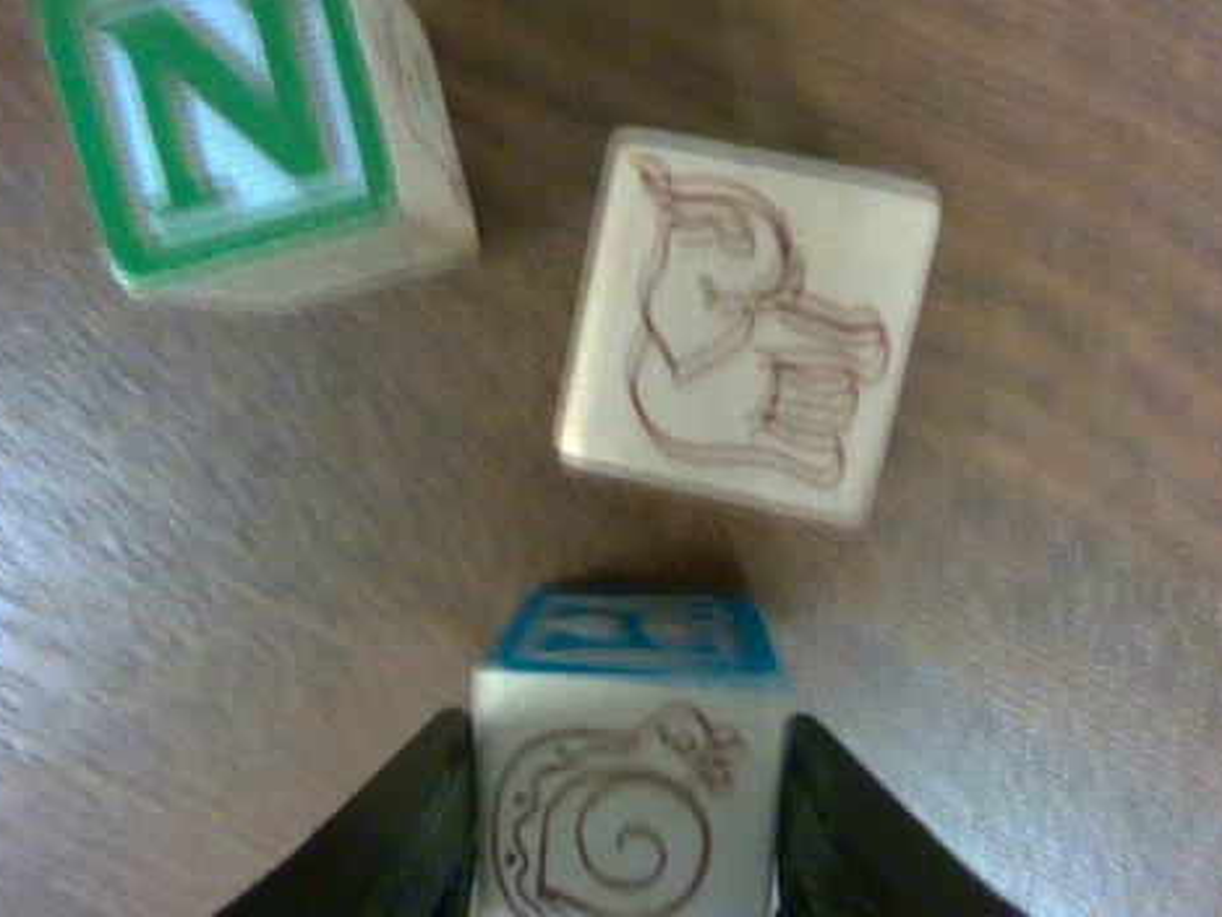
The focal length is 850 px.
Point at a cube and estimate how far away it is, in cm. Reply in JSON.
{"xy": [761, 249], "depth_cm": 7.7}
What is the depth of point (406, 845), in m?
0.067
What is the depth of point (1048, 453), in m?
0.107
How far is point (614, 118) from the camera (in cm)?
10.7
